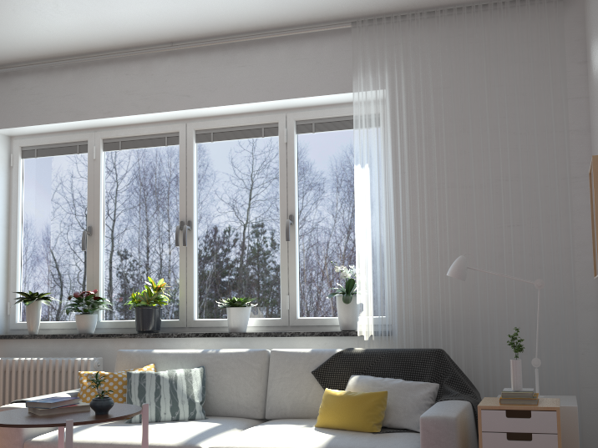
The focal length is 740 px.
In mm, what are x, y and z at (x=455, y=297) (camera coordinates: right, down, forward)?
(918, 431, 4288)

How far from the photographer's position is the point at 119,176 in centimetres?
555

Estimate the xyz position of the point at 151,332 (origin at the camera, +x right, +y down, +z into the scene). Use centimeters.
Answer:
(-100, 74, 508)

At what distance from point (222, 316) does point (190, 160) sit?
1.13 m

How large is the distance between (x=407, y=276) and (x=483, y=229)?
525 millimetres

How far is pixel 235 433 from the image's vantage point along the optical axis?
397cm

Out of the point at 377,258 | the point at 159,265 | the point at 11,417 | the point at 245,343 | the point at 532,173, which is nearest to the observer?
the point at 11,417

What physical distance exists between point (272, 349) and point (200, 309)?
0.98 metres

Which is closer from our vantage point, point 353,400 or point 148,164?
point 353,400

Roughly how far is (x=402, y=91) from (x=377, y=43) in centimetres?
35

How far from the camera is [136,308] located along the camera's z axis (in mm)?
5085

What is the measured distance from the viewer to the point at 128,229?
18.0 ft

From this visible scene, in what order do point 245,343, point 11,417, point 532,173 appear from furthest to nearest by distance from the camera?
point 245,343 → point 532,173 → point 11,417

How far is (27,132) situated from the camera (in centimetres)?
573

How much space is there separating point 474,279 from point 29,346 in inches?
125

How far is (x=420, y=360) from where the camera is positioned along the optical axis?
4059 millimetres

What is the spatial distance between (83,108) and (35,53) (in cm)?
49

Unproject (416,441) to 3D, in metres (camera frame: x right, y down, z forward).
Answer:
(0.56, 1.03, 3.46)

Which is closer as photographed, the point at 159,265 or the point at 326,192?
the point at 326,192

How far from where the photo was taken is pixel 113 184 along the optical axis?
556cm

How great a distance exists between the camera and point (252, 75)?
498 cm

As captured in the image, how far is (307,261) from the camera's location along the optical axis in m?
4.98

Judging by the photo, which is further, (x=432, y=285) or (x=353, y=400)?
(x=432, y=285)
